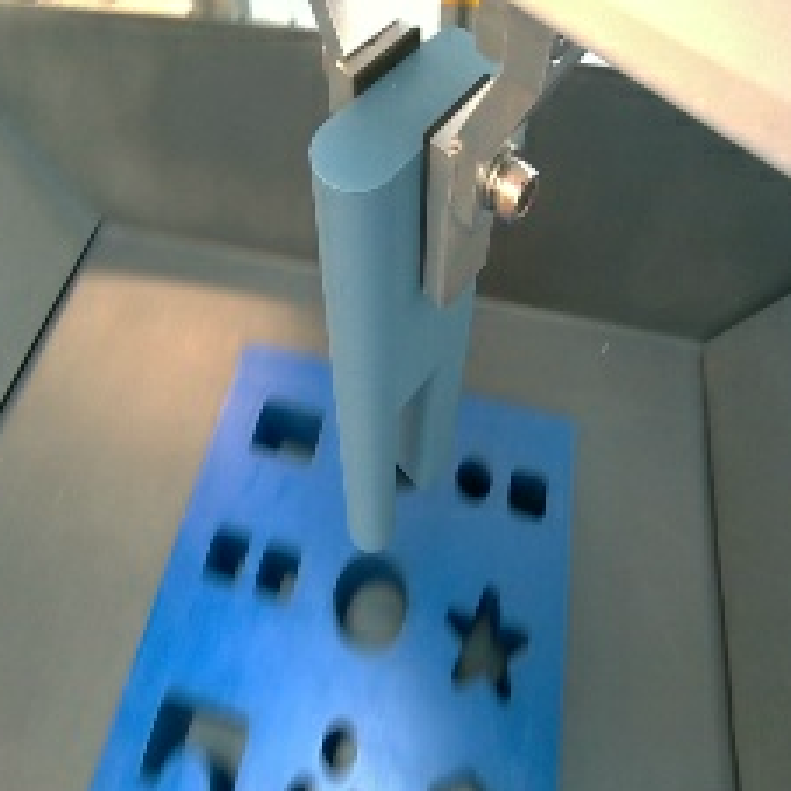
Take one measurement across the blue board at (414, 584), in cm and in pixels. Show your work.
Real size ~ 23.2 cm
Opposite edges: (165, 573), (563, 591)
Apparent size = sqrt((563 - 165)**2 + (591 - 573)**2) = 398 px
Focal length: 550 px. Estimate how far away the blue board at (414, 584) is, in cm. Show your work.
Depth = focal length * real size / apparent size = 550 * 23.2 / 398 = 32.1 cm
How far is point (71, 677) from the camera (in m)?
0.347
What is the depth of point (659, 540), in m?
0.367
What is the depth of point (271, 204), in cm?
46.1
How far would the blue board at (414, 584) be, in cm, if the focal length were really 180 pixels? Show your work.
Depth = focal length * real size / apparent size = 180 * 23.2 / 398 = 10.5 cm
